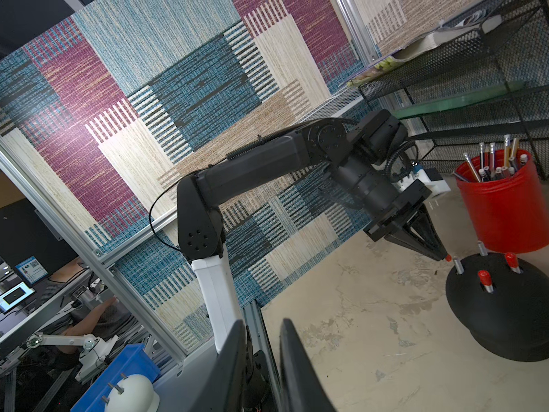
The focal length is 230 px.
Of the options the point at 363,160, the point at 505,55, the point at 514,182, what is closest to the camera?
the point at 363,160

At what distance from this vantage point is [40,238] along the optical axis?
0.679 metres

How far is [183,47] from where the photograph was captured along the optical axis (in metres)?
0.637

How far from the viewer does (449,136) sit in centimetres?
68.3

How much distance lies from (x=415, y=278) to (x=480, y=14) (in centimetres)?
49.2

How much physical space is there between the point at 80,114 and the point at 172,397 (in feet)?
2.545

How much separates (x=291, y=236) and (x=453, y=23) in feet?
2.074

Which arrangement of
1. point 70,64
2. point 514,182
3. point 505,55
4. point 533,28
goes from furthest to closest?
point 70,64 > point 505,55 > point 533,28 > point 514,182

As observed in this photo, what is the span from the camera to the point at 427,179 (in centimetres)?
39.3

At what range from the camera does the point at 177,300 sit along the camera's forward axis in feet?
2.437

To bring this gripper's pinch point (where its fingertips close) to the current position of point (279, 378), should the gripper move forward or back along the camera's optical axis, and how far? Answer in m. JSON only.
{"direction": "back", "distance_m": 0.029}

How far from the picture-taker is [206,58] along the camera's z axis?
2.153 ft

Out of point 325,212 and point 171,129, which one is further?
point 325,212

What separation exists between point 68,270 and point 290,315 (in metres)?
0.747

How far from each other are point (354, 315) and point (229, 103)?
0.631 meters

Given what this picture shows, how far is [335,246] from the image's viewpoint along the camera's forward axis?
0.855m

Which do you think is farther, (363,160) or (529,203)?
(529,203)

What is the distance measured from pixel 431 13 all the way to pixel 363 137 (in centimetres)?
42.8

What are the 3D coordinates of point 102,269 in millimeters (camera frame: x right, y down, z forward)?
(-502, 172, 648)

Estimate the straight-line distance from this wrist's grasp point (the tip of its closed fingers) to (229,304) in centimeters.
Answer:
32.2

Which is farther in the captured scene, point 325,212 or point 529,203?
point 325,212

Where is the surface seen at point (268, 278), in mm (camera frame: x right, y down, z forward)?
(-25, 237, 815)

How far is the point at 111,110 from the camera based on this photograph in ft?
2.018

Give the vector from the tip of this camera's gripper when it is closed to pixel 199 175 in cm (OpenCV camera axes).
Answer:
(-10.6, -9.1, 23.6)

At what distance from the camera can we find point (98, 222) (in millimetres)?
652

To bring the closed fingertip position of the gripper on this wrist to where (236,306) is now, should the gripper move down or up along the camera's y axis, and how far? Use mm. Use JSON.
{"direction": "down", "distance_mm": 114}

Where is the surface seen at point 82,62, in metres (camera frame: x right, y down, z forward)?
(-0.509, -0.354, 0.582)
